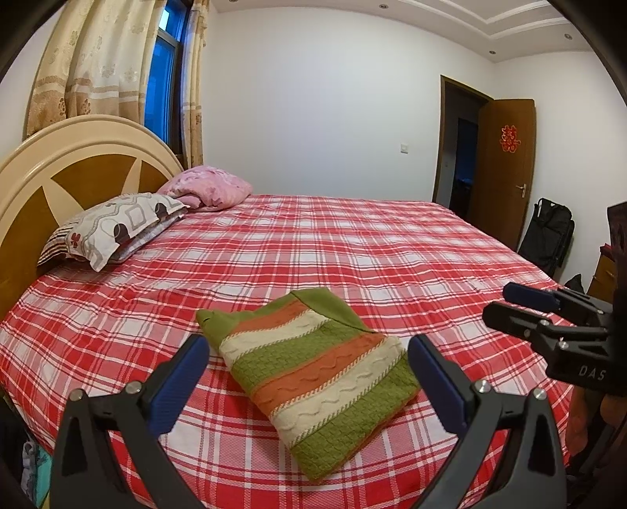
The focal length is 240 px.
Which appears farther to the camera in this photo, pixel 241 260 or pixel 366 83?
pixel 366 83

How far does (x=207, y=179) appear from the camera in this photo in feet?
3.82

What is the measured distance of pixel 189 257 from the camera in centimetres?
62.2

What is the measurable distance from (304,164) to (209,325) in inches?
81.50

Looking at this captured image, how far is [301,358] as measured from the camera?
0.28 m

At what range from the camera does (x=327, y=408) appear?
0.22 metres

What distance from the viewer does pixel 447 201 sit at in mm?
3877

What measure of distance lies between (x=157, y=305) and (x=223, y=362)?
0.680 feet

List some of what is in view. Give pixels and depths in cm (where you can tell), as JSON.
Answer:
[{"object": "patterned pillow", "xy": [117, 227], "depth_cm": 51.8}, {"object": "open brown door", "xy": [505, 168]}, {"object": "red plaid bed sheet", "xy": [352, 250], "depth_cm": 72.7}, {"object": "small knitted sweater", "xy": [313, 376], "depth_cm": 25.8}, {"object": "pink blanket", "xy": [211, 188], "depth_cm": 109.8}, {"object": "wooden headboard", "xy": [78, 156]}]

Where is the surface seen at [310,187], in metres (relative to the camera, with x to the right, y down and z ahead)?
(0.041, -0.766, 2.215)

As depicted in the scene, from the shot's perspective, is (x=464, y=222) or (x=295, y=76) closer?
(x=464, y=222)

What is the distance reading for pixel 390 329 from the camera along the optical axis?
0.41m

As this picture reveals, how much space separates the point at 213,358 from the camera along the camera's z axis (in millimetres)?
323

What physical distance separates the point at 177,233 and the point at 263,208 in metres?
0.48

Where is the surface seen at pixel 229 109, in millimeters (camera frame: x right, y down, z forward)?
(-696, -1419, 1745)

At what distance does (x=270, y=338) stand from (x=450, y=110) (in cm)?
489.6

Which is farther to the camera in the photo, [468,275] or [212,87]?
[212,87]

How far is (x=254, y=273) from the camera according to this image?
0.57m
